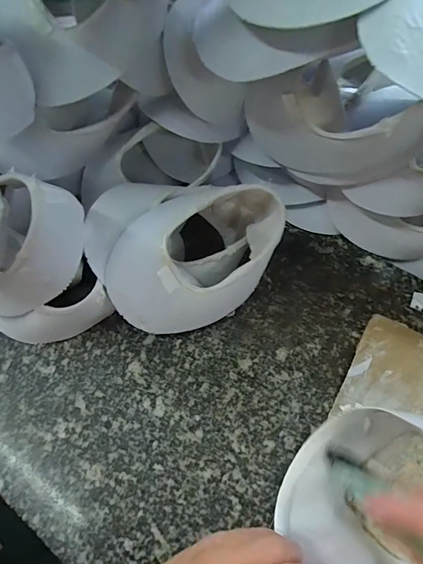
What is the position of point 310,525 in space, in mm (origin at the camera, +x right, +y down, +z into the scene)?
(71, 176, 271)

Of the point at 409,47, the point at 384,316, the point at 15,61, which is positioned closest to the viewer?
the point at 409,47

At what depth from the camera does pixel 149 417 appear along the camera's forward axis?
0.329 meters

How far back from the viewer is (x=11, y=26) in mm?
274

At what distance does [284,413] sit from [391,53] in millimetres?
273

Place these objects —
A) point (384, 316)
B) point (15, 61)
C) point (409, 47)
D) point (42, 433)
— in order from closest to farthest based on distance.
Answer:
point (409, 47)
point (15, 61)
point (42, 433)
point (384, 316)

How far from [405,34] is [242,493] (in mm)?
334

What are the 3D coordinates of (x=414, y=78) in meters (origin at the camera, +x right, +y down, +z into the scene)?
(0.116, -0.116, 0.213)

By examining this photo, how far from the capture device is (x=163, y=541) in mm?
286

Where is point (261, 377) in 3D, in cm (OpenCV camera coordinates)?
(4.6, 8.7, 34.2)

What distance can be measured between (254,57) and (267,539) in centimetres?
32.3

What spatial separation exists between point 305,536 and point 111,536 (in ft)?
0.479

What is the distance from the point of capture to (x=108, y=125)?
0.345m

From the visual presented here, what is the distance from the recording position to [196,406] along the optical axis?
0.331 meters

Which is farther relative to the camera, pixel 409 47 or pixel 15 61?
pixel 15 61

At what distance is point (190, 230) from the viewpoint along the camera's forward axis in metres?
0.421

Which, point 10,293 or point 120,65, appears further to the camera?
point 10,293

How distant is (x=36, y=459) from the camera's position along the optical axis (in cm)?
31.6

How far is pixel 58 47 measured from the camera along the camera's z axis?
29.0 cm

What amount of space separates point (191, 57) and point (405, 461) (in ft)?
1.227

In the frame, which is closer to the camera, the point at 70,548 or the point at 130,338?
the point at 70,548

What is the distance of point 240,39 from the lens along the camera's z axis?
0.895ft

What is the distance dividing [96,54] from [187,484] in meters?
0.348
